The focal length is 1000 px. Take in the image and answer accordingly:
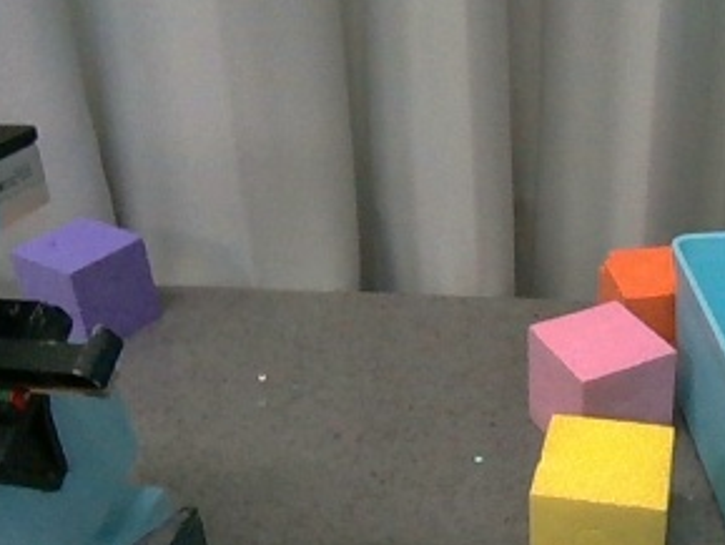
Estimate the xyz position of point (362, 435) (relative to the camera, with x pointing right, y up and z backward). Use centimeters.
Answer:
(0.1, -9.2, -56.8)

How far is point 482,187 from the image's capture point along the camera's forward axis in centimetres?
66.5

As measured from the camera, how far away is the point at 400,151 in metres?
0.683

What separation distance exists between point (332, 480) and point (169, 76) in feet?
0.976

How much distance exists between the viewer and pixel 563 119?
0.675 meters

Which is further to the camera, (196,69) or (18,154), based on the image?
(196,69)

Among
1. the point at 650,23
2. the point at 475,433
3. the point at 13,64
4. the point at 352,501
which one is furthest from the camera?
the point at 13,64

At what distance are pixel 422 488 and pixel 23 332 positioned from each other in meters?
0.254

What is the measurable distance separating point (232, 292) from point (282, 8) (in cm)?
20.5

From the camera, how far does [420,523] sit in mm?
498

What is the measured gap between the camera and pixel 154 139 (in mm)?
713

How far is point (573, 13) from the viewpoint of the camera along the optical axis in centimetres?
64.0

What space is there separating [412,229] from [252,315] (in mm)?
125

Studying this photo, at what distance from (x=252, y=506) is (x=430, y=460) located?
96 mm

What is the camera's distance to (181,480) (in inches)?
21.54

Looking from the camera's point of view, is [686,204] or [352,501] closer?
[352,501]

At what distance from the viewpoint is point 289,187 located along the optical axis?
689mm

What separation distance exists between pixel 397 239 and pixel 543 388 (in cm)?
21.8

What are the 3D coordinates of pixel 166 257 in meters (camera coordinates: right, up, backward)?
(-0.139, 0.010, -0.755)

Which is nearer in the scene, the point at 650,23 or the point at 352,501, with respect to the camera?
the point at 352,501

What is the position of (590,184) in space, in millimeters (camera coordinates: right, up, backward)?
(159, 61, -683)

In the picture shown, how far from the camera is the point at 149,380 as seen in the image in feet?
2.091

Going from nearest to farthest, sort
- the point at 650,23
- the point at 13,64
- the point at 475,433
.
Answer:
1. the point at 475,433
2. the point at 650,23
3. the point at 13,64
